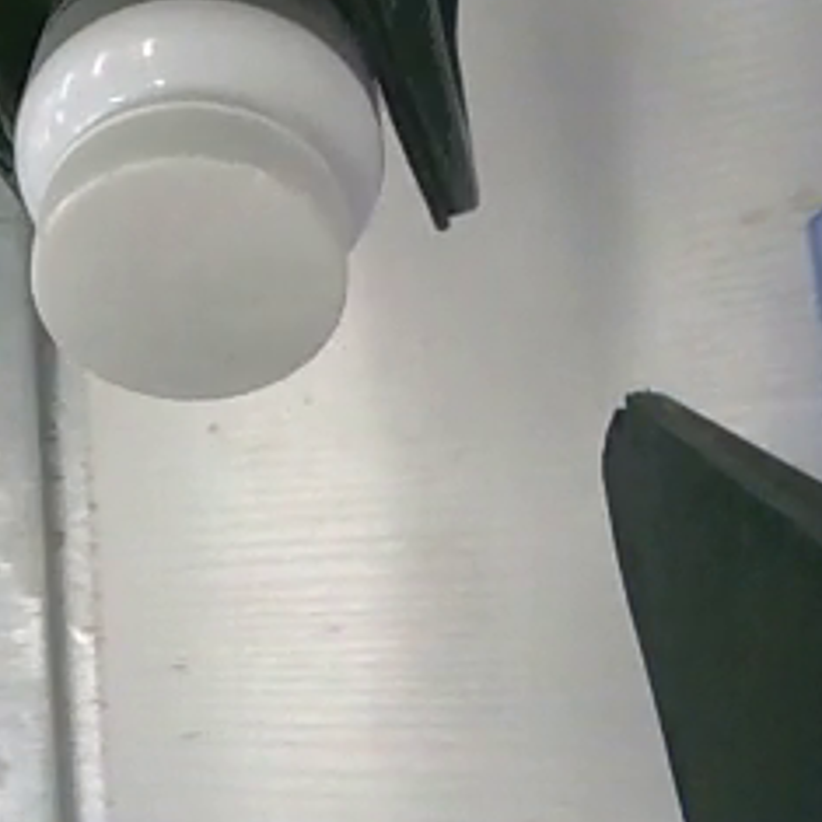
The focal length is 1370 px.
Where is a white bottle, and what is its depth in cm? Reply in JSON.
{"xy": [201, 120], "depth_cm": 16.3}
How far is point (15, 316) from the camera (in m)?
0.414
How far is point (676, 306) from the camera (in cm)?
33.4
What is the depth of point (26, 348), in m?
0.411
